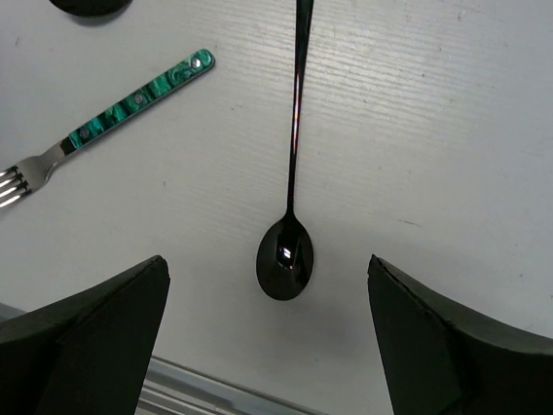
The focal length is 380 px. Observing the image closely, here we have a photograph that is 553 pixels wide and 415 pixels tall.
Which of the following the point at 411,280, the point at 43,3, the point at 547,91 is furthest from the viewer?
the point at 43,3

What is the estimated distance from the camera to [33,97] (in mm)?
281

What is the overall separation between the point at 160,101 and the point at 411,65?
6.57 inches

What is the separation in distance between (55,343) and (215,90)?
0.694ft

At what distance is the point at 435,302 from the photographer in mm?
97

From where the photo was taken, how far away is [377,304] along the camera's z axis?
0.439 feet

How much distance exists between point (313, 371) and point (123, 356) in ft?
0.654

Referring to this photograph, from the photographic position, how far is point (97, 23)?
266 mm

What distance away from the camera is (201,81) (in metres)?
0.260

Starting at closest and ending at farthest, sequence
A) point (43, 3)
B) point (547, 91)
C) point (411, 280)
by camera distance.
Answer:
point (411, 280) < point (547, 91) < point (43, 3)

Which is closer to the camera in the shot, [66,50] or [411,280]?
[411,280]

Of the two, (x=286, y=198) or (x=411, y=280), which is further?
(x=286, y=198)

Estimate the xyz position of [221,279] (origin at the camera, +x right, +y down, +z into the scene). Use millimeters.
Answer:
(-40, 52, 277)

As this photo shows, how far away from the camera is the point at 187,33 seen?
0.257m

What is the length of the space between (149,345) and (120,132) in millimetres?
188

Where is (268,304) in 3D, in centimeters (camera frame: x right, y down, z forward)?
(-0.6, 7.0, 27.4)

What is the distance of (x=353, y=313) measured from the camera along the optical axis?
10.43 inches

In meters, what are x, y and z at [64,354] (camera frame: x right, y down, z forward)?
(-0.045, 0.031, 0.079)

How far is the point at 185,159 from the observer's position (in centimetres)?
26.9

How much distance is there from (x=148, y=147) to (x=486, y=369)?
0.254 m

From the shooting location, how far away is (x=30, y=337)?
0.072 metres

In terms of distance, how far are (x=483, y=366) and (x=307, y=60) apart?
22.1 centimetres

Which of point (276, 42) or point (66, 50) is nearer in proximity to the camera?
point (276, 42)
